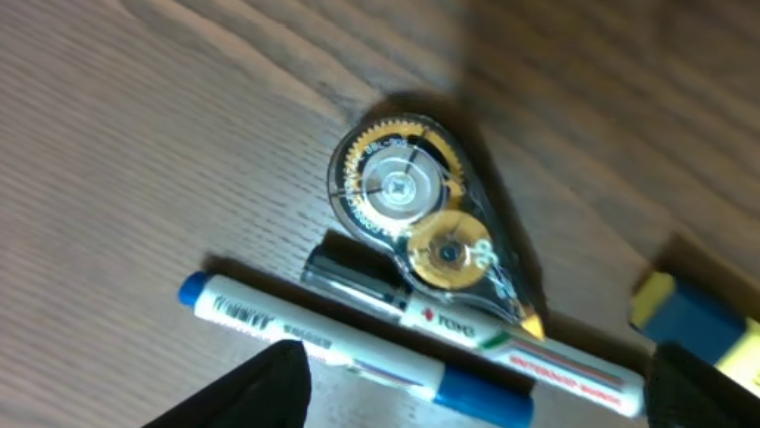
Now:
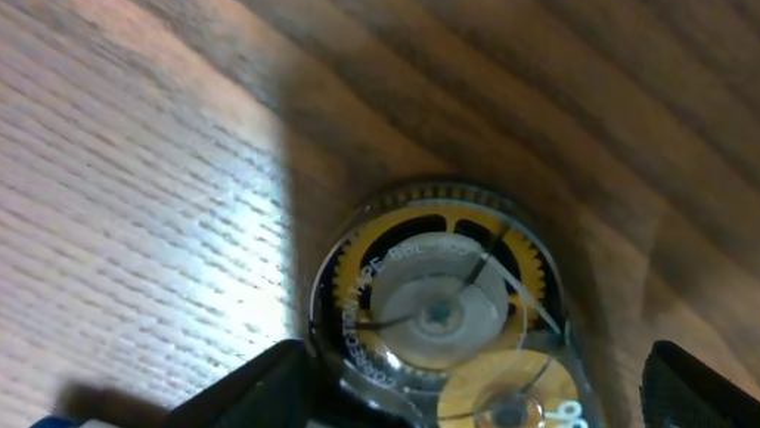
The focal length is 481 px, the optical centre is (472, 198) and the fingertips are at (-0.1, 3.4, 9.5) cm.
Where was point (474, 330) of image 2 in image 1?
[421, 197]
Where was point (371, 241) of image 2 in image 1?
[363, 148]
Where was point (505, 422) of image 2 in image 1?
[446, 256]
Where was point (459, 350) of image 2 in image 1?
[414, 210]
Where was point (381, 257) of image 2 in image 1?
[367, 156]
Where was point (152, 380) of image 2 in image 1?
[251, 252]
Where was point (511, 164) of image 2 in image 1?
[436, 102]
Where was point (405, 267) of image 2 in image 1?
[377, 162]
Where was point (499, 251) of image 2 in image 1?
[435, 154]
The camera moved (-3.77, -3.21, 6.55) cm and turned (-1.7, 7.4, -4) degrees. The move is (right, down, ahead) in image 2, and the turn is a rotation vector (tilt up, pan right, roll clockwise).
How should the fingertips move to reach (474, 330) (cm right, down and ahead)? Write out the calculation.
Match in image 1: (421, 197)
Lens distortion: small
Corrected for the turn = (421, 197) rotated by (1.7, -7.4, 4) degrees = (358, 177)
Disparity in y = 177 − 330 = -153 px
Pixels from centre = 177 − 198 = -21 px
Depth = (focal length × move down − pixels from centre × move ahead) ÷ disparity = (481 × (-3.21) − (-21) × 6.55) ÷ (-153) = (-1544.01 − (-137.55)) ÷ (-153) = -1406.46 ÷ (-153) = 9.2 cm
Right of the camera = (x − centre x) × depth ÷ focal length = (474 − 472) × 9.2 ÷ 481 = 0.0 cm
Down from the camera = (y − centre y) × depth ÷ focal length = (330 − 198) × 9.2 ÷ 481 = 2.5 cm
Offset = (right, down, depth) − fingertips = (0.0, 2.5, 9.2) − (-0.1, 3.4, 9.5) = (0.1, -0.9, -0.3) cm
Between the fingers? yes
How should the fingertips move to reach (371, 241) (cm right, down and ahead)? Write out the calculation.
Match in image 1: (363, 148)
Lens distortion: small
Corrected for the turn = (363, 148) rotated by (1.7, -7.4, 4) degrees = (299, 121)
Disparity in y = 121 − 241 = -120 px
Pixels from centre = 121 − 198 = -77 px
Depth = (focal length × move down − pixels from centre × move ahead) ÷ disparity = (481 × (-3.21) − (-77) × 6.55) ÷ (-120) = (-1544.01 − (-504.35)) ÷ (-120) = -1039.66 ÷ (-120) = 8.7 cm
Right of the camera = (x − centre x) × depth ÷ focal length = (371 − 472) × 8.7 ÷ 481 = -1.8 cm
Down from the camera = (y − centre y) × depth ÷ focal length = (241 − 198) × 8.7 ÷ 481 = 0.8 cm
Offset = (right, down, depth) − fingertips = (-1.8, 0.8, 8.7) − (-0.1, 3.4, 9.5) = (-1.7, -2.6, -0.8) cm
Between the fingers? no
